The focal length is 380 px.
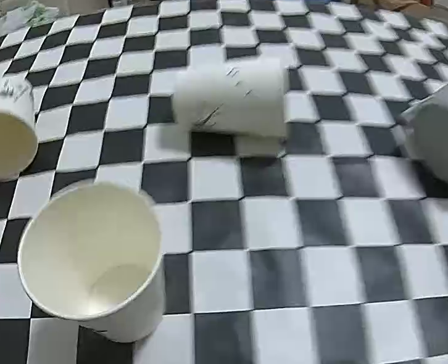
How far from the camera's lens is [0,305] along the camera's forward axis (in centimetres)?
24.5

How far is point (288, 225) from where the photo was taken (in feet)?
0.936

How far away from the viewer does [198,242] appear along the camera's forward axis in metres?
0.276

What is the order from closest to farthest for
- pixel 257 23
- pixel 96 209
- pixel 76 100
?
pixel 96 209
pixel 76 100
pixel 257 23

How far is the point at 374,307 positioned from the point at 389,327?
18mm

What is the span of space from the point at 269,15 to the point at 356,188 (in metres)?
0.301

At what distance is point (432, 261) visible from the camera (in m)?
0.267

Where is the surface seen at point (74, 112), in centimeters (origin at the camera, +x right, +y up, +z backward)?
(-15.1, 7.8, -37.0)

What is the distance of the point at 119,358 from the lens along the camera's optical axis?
0.730 feet

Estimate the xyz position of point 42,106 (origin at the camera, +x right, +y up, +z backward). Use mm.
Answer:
(-194, 92, -380)

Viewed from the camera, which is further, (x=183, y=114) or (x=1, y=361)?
(x=183, y=114)

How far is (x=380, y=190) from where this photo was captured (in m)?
0.308

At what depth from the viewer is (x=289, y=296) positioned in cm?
25.0

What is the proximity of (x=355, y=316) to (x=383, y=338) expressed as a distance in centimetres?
2.6

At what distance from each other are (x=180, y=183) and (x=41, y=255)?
0.140 meters

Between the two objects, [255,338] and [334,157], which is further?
[334,157]

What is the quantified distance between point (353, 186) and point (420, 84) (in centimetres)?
20.9

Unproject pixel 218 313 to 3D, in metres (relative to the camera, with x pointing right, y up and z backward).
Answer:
(-0.004, -0.087, -0.242)

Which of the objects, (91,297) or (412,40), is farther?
(412,40)

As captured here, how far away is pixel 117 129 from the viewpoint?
351 millimetres

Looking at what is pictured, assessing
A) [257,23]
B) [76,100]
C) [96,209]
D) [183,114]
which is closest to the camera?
[96,209]

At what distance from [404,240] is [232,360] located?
165 mm

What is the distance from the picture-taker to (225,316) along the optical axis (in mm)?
241
